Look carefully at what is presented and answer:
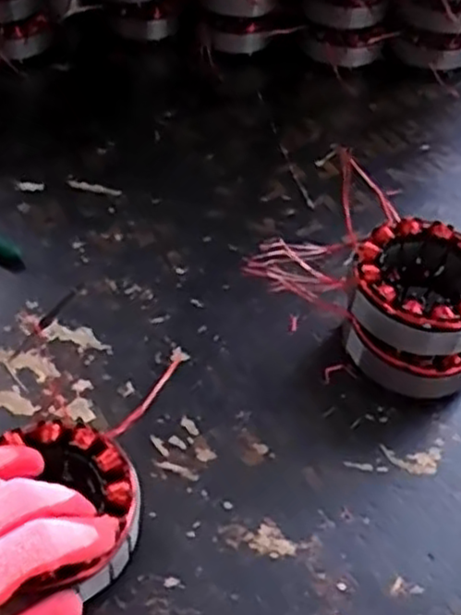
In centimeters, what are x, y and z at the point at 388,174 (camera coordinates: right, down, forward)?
(13.3, -11.3, 58.3)

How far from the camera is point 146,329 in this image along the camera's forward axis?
465 mm

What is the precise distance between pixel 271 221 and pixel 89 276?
0.483 ft

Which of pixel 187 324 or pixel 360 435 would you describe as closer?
pixel 360 435

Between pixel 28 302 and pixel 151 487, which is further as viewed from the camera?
pixel 28 302

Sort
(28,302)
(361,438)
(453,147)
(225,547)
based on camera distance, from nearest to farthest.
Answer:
(225,547)
(361,438)
(28,302)
(453,147)

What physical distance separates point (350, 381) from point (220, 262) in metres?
0.13

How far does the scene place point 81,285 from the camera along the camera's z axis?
19.09 inches

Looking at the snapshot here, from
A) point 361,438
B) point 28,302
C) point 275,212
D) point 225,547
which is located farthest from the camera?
point 275,212

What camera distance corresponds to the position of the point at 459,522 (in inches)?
15.64

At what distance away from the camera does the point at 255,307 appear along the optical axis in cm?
48.8

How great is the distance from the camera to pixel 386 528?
393 mm

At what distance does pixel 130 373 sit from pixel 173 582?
12.9cm

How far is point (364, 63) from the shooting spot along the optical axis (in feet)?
2.21

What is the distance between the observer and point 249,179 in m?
0.57

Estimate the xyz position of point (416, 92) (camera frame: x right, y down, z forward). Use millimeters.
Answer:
(180, -207, 661)

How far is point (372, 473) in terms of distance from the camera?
414mm

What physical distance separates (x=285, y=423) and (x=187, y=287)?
0.401 ft

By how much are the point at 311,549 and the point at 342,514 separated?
0.088ft

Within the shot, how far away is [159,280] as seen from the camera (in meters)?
0.49

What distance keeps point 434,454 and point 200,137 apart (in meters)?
0.33

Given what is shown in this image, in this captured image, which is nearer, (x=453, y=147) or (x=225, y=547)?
(x=225, y=547)

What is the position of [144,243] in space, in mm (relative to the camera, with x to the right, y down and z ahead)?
(-64, -48, 516)
